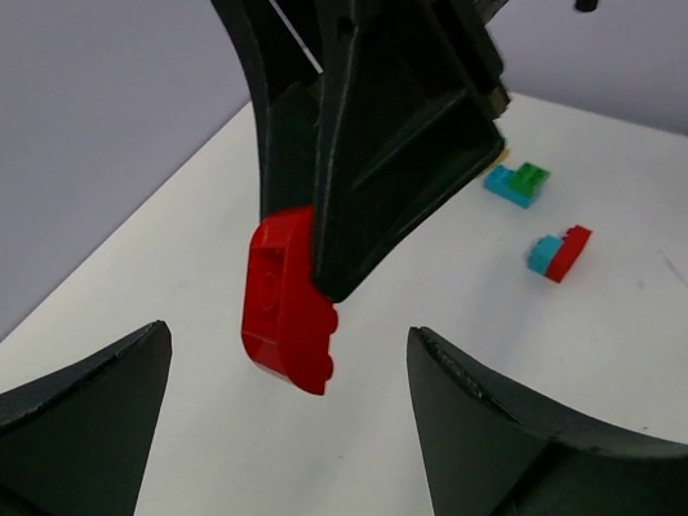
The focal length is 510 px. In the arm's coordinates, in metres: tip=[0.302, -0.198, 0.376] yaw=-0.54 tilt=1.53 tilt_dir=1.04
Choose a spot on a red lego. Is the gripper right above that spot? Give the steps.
Red lego: pixel (291, 301)
Spot straight below the gripper: (291, 351)
Gap right in the image ≈ 0.001 m
Gap up in the image ≈ 0.012 m
Image right, in the arm's axes = (cos(yaw), sin(yaw)) = (cos(-0.54), sin(-0.54)) = (0.858, -0.514)
Image up, in the arm's axes = (-sin(yaw), cos(yaw)) = (0.514, 0.858)
Move = gap right · image right + gap up · image up = 0.001 · (0.858, -0.514) + 0.012 · (0.514, 0.858) = (0.007, 0.010) m
New position = tip + move = (0.302, -0.198) + (0.007, 0.010) = (0.309, -0.188) m
Distance to move = √(0.007² + 0.010²) = 0.012 m
Lined up (within 0.02 m)? 0.012 < 0.02, so yes
